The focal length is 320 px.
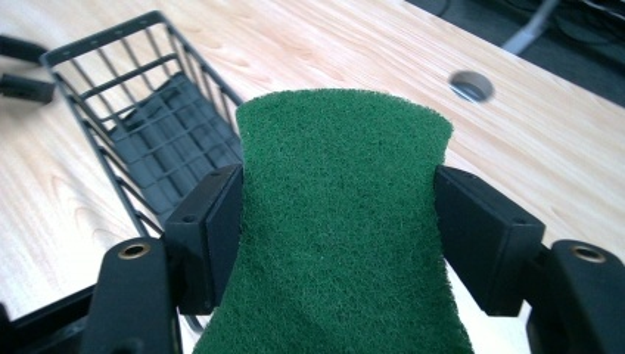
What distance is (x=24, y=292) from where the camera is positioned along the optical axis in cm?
24.4

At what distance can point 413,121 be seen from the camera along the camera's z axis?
0.10m

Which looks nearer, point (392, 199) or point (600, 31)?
point (392, 199)

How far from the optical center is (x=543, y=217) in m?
0.28

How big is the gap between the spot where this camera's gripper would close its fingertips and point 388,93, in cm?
27.2

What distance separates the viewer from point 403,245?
0.09 meters

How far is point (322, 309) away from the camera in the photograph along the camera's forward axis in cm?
8.1

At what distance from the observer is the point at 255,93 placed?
0.35 metres

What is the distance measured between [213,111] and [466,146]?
0.808ft

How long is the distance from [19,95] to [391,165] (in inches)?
15.29

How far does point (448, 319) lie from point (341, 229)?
3.6cm

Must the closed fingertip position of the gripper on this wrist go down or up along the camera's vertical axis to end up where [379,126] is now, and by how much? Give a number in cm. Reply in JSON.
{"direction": "up", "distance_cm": 2.2}

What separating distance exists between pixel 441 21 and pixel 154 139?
0.38 m

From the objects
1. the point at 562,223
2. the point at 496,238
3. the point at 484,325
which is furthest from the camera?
the point at 562,223

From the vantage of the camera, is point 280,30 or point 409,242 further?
point 280,30

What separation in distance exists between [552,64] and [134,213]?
5.702 ft

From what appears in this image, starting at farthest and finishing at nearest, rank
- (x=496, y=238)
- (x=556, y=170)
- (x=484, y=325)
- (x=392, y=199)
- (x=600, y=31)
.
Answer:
1. (x=600, y=31)
2. (x=556, y=170)
3. (x=484, y=325)
4. (x=392, y=199)
5. (x=496, y=238)

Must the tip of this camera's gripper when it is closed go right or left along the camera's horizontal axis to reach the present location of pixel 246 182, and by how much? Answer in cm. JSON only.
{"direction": "left", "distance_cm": 2.8}

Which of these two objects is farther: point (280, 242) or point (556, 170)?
point (556, 170)

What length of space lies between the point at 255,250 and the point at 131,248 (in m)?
0.03

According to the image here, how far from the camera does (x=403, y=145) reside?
0.10m

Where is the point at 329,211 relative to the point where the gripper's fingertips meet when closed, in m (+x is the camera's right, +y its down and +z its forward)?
(-0.004, 0.003, -0.023)

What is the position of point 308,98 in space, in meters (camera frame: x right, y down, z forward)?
(-0.001, -0.025, 0.104)

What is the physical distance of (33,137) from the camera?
12.41 inches

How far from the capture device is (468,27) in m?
1.52

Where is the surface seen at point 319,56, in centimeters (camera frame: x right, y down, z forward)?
(0.9, -14.3, 38.1)

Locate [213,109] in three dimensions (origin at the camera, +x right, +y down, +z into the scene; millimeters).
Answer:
(-88, -59, 284)
